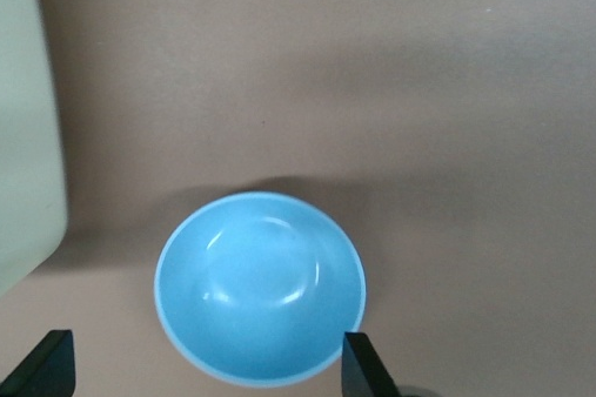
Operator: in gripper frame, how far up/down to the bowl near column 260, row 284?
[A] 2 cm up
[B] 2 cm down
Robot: B
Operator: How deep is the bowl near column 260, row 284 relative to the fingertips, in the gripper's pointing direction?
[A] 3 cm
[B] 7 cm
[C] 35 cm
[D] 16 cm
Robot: D
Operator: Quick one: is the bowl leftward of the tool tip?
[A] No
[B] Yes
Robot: A
